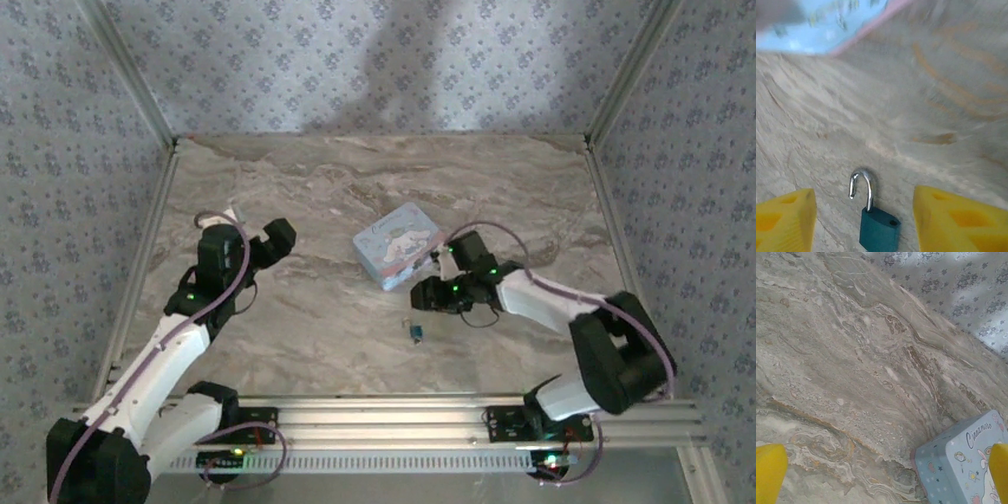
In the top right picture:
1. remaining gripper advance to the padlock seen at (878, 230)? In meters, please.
0.023
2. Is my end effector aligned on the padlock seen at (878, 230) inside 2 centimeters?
No.
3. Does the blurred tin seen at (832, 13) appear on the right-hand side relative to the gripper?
No.
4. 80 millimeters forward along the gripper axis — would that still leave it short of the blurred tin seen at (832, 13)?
No.
